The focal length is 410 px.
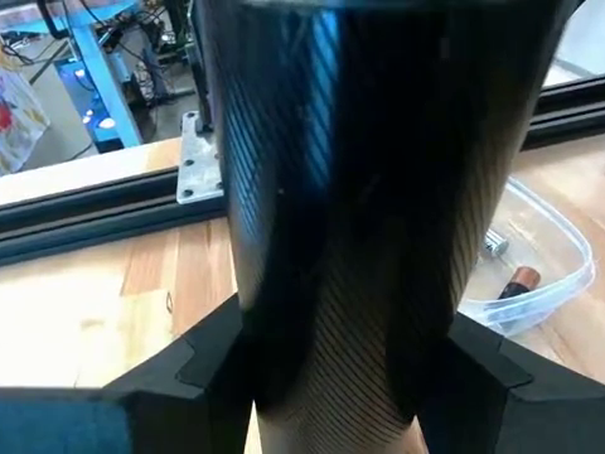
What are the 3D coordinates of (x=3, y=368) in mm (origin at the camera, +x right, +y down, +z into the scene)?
(-204, 97, 267)

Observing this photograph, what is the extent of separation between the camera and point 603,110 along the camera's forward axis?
1.218 ft

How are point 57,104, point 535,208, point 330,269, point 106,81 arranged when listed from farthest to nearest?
point 57,104
point 106,81
point 535,208
point 330,269

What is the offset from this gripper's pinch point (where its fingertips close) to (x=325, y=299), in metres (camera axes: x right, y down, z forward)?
(-0.003, -0.009, -0.049)

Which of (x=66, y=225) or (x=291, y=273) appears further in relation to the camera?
(x=66, y=225)

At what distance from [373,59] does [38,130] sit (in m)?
2.884

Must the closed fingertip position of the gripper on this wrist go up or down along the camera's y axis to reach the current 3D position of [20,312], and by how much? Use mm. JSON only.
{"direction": "down", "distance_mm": 46}

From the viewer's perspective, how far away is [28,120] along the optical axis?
2.310 metres

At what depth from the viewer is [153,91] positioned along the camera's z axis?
2.208 metres

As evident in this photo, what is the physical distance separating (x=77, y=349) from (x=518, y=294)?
11.18 inches

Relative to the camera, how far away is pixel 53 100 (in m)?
2.344

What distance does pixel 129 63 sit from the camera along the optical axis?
1.833 metres

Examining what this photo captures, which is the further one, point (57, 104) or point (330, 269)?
point (57, 104)

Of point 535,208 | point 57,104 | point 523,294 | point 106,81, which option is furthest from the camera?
point 57,104

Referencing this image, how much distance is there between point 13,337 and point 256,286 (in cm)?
30.7

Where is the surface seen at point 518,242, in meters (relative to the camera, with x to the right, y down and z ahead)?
(0.149, 0.011, 0.286)

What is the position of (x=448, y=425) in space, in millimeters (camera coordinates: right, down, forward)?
(25, 35, 71)

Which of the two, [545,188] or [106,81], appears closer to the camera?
[545,188]

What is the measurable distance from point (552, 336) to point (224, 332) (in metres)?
0.224

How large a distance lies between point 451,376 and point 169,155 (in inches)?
16.81

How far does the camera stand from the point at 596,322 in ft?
0.770

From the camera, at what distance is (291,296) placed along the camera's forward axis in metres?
0.063

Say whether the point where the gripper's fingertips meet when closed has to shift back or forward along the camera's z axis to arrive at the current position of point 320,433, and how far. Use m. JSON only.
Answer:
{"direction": "back", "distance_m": 0.030}

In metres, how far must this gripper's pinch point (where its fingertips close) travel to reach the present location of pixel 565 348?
0.185

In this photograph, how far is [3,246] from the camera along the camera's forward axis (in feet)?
1.130

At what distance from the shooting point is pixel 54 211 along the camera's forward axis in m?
0.380

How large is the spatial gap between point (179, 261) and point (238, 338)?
0.865 ft
